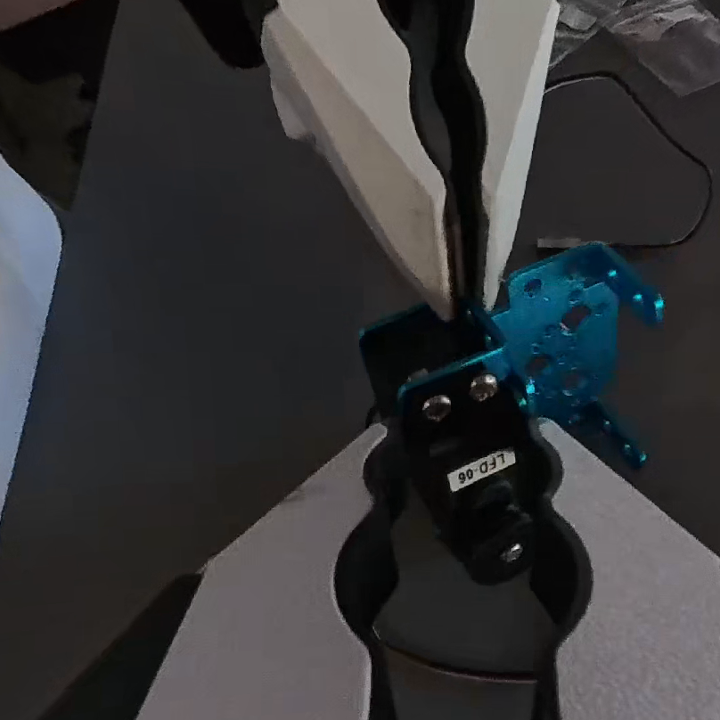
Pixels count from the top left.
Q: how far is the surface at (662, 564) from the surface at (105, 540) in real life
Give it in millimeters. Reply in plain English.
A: The straight-line distance between the surface at (105, 540) and the surface at (662, 564) is 162 millimeters.
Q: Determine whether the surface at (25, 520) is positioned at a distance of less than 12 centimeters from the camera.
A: No.
